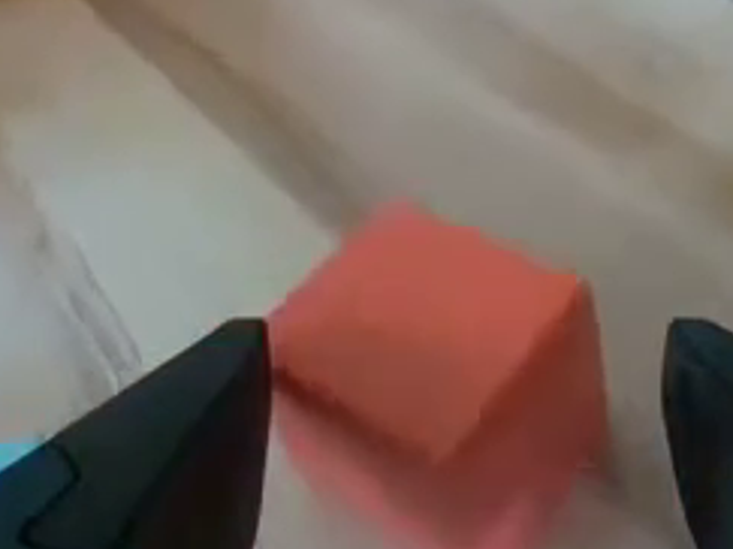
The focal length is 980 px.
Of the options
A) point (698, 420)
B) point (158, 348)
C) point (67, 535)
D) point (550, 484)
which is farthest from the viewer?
point (158, 348)

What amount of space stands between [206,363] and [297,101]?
112 mm

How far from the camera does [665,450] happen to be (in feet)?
0.411

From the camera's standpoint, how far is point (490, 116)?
0.587 feet

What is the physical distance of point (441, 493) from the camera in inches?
4.06

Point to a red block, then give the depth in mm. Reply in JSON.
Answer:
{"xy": [435, 372], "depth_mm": 105}

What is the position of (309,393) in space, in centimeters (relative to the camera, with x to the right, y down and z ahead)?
(-0.6, 1.3, 10.9)

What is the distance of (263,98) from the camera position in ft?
0.657

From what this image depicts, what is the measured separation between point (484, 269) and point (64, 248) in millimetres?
98

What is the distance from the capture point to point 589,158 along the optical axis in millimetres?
165

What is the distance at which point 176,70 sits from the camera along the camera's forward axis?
0.216 metres

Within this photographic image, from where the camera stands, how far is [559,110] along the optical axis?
6.91 inches

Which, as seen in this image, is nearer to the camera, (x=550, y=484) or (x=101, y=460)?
(x=101, y=460)

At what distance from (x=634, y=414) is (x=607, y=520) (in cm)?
1.6

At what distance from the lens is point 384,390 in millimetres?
105

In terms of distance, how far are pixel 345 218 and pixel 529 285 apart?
0.065 metres

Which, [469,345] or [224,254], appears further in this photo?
[224,254]

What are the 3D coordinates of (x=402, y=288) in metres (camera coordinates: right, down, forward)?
(0.004, 0.001, 0.113)
